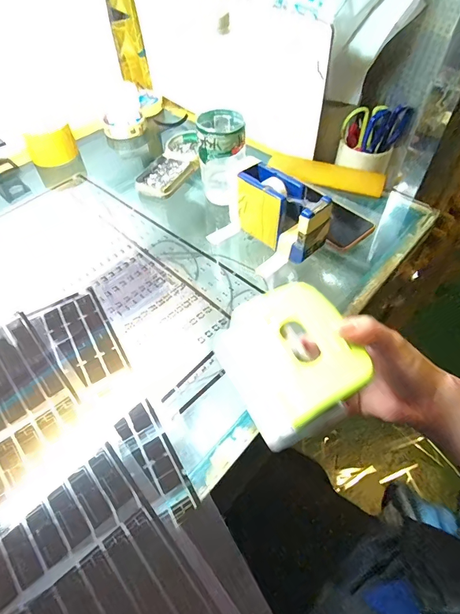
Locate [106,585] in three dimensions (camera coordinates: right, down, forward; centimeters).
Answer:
(-9.1, 20.4, 26.4)

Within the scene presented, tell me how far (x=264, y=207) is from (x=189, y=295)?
0.14m

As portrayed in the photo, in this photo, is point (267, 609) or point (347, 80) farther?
point (347, 80)

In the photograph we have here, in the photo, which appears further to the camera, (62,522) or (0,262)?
(0,262)

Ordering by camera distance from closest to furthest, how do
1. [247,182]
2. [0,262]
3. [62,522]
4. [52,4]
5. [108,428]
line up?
[62,522] → [108,428] → [247,182] → [0,262] → [52,4]

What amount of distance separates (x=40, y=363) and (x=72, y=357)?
0.108 feet

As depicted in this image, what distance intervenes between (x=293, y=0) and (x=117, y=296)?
1.573 ft

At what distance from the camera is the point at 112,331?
39.8 centimetres

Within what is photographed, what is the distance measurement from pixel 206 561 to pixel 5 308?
350 millimetres

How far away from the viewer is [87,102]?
0.70 metres

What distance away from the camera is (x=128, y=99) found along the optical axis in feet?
2.29

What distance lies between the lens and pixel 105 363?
1.226ft

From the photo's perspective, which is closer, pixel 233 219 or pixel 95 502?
pixel 95 502

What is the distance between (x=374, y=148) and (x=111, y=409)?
53.8cm

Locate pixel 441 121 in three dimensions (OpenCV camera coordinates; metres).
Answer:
(0.275, -0.241, 0.466)

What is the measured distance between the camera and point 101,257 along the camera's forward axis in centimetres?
47.2

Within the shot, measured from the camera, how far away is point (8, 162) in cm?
63.4

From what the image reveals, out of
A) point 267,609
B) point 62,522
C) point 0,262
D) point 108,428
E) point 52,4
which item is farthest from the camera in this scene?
point 52,4

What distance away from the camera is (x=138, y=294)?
43.1cm

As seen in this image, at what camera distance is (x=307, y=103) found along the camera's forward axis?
0.55 m

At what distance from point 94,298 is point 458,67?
1.668ft

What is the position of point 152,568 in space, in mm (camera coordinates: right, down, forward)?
(-58, 196, 270)

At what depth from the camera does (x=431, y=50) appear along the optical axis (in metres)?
0.49
